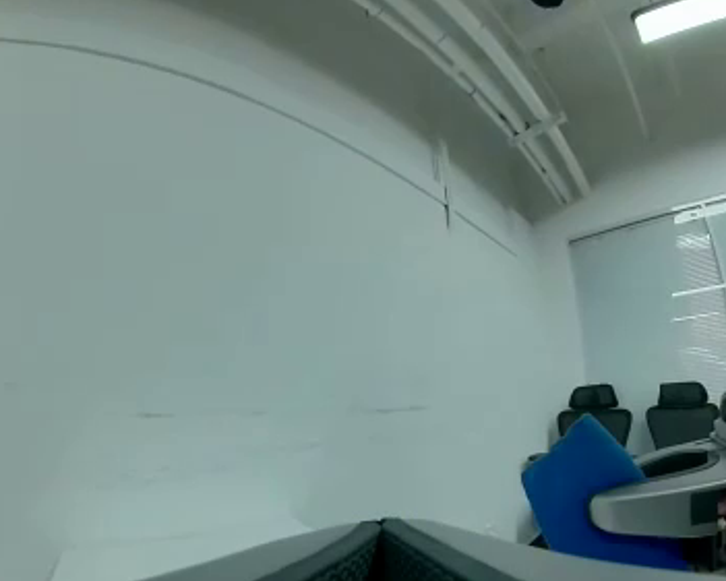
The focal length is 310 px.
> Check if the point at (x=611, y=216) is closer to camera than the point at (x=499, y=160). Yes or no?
Yes
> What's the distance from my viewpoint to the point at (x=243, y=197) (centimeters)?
92.4 cm
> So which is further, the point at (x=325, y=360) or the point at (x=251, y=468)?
The point at (x=325, y=360)
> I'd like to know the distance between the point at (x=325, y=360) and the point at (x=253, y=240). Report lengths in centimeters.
41.2 cm
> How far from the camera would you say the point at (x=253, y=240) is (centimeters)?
90.3 cm
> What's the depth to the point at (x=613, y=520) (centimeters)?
11.3 cm
